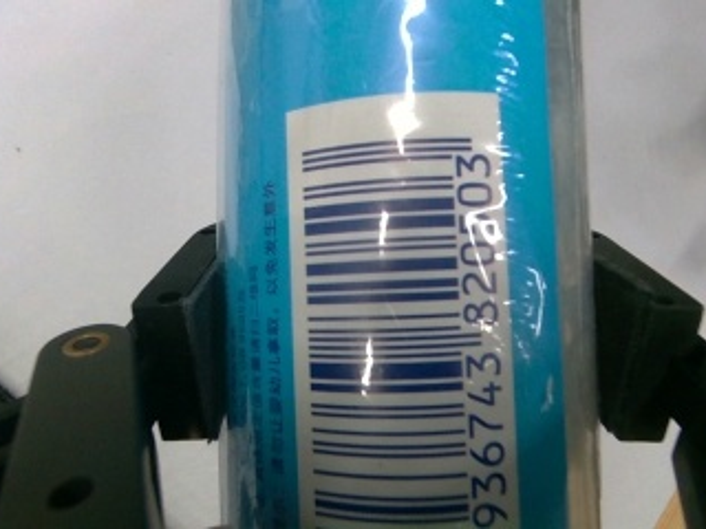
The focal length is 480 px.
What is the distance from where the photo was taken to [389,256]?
6.5 centimetres

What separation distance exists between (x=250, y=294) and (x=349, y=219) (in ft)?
0.07

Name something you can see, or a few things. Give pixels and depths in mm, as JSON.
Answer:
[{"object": "tube", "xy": [393, 113], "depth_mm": 66}, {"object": "white barcode label", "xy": [393, 274], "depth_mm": 65}]

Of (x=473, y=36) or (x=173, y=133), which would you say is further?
(x=173, y=133)

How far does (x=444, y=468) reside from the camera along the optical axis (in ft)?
0.21

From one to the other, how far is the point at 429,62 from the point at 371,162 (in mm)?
16

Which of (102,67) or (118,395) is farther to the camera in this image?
(102,67)

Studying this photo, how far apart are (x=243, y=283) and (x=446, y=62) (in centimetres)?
4.4

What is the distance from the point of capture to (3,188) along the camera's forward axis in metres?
0.24

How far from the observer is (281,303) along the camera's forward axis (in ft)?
0.23

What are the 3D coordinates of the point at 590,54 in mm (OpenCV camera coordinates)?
(138, -123, 273)

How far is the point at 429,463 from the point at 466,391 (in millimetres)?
11

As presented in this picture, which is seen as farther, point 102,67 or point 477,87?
point 102,67

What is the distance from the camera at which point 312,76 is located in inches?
2.72

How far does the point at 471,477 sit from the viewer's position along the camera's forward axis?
0.06m

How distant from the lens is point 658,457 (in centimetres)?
23.7

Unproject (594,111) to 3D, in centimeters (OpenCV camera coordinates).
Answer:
(13.7, -8.7, 26.6)

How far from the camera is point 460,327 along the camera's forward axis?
0.210 ft
